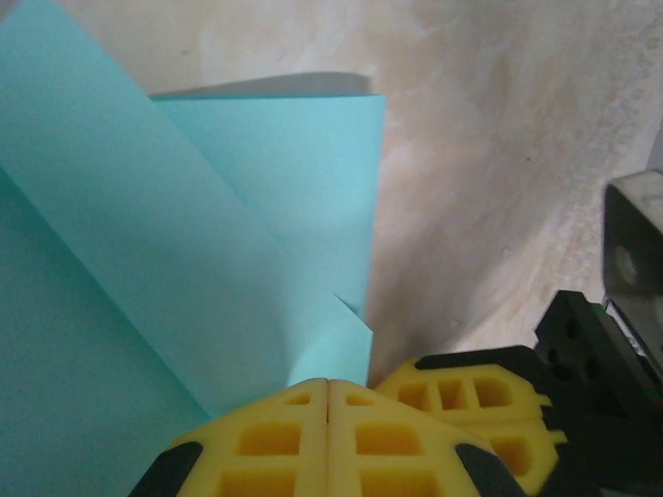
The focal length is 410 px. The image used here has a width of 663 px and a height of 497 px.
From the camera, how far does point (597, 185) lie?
1.058ft

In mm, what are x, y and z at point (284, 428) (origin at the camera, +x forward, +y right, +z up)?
(72, -7, -31)

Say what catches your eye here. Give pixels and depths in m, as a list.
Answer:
- paper [207, 259]: 0.075 m

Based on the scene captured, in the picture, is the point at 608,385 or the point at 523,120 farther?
the point at 523,120

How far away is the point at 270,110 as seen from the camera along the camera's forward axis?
0.079 m

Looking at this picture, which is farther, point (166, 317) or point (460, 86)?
point (460, 86)

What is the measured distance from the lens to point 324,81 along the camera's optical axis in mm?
87

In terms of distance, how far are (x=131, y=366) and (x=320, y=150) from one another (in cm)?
5.8

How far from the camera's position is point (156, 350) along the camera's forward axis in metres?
0.072

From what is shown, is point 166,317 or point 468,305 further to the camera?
point 468,305

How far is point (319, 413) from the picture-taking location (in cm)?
7.4

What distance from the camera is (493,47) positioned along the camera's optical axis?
5.33 inches

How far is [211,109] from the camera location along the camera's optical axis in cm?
7.0

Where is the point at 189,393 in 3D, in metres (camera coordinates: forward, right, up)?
(0.082, -0.027, -0.029)

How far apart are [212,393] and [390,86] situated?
8.4 centimetres

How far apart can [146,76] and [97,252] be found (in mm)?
28

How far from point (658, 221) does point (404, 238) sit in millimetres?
64

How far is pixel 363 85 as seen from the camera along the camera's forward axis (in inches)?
3.78
